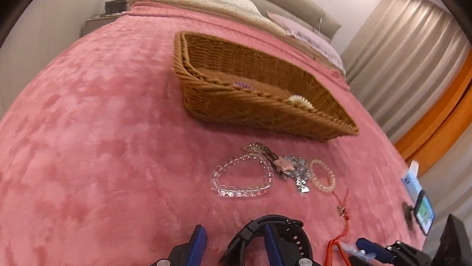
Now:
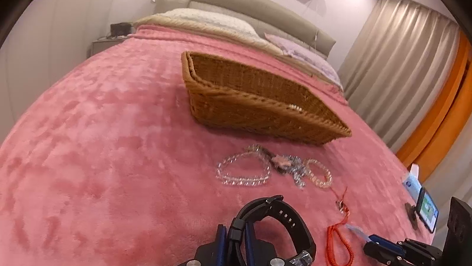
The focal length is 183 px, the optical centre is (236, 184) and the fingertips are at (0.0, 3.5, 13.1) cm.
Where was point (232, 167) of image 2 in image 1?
[229, 175]
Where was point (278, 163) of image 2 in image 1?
[281, 167]
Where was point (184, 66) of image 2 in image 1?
[177, 51]
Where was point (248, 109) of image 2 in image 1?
[249, 106]
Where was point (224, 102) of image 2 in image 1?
[222, 99]
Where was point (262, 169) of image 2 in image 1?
[262, 175]
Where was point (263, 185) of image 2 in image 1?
[263, 195]
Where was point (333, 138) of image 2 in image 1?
[339, 135]
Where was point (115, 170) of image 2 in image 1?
[97, 186]
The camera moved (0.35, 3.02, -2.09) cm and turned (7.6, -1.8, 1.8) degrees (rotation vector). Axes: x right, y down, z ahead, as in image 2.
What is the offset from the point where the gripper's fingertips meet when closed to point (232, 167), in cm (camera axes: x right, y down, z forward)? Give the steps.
In image 1: (229, 175)
Lens distortion: small
With the camera's turn undone = (229, 175) rotated by (-7.6, 1.8, -1.8) degrees = (235, 199)
Parallax in y = 199 − 167 = 32 px
Pixels from centre = 199 − 184 = 15 px
Depth = (focal length × move down − pixels from centre × move ahead) ÷ parallax = (183 × 3.02 − 15 × (-2.09)) ÷ 32 = (552.66 − (-31.35)) ÷ 32 = 584.01 ÷ 32 = 18.3 cm
Right of the camera = (x − centre x) × depth ÷ focal length = (232 − 236) × 18.3 ÷ 183 = -0.4 cm
Down from the camera = (y − centre y) × depth ÷ focal length = (167 − 184) × 18.3 ÷ 183 = -1.7 cm
From the fingertips = (right, down, depth) − fingertips = (-0.4, -1.7, 18.3) − (0.0, 3.5, 13.1) = (-0.4, -5.2, 5.2) cm
Between the fingers? no
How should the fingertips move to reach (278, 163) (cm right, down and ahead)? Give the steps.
In image 1: (281, 167)
Lens distortion: small
With the camera's turn undone = (281, 167) rotated by (-7.6, 1.8, -1.8) degrees = (287, 190)
Parallax in y = 190 − 163 = 27 px
Pixels from centre = 190 − 184 = 6 px
Depth = (focal length × move down − pixels from centre × move ahead) ÷ parallax = (183 × 3.02 − 6 × (-2.09)) ÷ 27 = (552.66 − (-12.54)) ÷ 27 = 565.2 ÷ 27 = 20.9 cm
Right of the camera = (x − centre x) × depth ÷ focal length = (278 − 236) × 20.9 ÷ 183 = 4.8 cm
Down from the camera = (y − centre y) × depth ÷ focal length = (163 − 184) × 20.9 ÷ 183 = -2.4 cm
From the fingertips = (right, down, depth) − fingertips = (4.8, -2.4, 20.9) − (0.0, 3.5, 13.1) = (4.8, -5.9, 7.8) cm
Between the fingers? no
